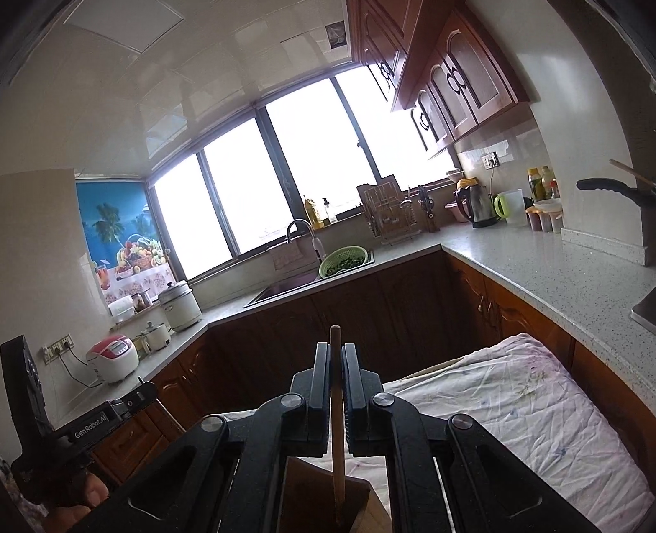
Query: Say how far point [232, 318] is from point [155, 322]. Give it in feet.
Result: They're about 2.5 feet apart.
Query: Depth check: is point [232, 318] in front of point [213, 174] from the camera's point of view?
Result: Yes.
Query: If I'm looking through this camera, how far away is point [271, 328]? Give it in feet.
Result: Roughly 4.6 feet.
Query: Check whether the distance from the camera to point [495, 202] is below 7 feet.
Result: Yes.
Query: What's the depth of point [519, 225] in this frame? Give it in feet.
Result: That's 3.0 feet.
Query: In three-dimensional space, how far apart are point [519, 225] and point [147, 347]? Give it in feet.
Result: That's roughly 6.8 feet.
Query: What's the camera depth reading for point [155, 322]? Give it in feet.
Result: Estimated at 5.2 feet.
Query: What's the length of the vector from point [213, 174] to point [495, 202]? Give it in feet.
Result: Around 7.1 feet.
